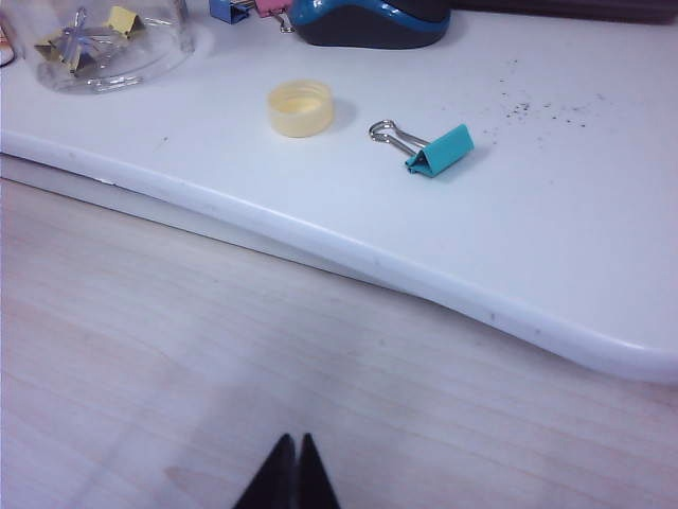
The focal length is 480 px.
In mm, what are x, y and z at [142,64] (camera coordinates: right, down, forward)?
(-114, -106, 273)

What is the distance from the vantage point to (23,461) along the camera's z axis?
0.633 ft

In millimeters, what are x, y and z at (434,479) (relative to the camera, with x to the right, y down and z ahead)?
(33, 83, 178)

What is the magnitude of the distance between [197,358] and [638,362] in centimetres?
17.2

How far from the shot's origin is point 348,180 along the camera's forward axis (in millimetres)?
208

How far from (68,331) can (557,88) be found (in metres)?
0.272

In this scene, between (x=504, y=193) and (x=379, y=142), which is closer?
(x=504, y=193)

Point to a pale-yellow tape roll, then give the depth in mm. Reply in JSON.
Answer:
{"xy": [302, 109], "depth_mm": 243}

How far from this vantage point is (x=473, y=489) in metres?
0.175

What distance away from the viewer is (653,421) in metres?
0.186

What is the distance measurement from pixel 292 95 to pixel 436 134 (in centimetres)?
7.6

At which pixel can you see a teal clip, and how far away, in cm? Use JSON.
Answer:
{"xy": [440, 152], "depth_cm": 19.9}

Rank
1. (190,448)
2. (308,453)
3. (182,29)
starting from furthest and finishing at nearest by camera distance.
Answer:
(182,29) > (190,448) > (308,453)

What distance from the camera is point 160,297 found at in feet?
0.802

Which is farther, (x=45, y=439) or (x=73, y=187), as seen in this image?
(x=73, y=187)

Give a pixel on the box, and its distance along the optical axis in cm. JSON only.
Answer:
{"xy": [160, 48], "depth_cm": 27.5}

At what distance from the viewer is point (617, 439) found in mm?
182

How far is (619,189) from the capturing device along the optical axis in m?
0.193

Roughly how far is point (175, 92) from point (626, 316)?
0.242 m

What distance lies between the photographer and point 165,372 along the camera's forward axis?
216 millimetres
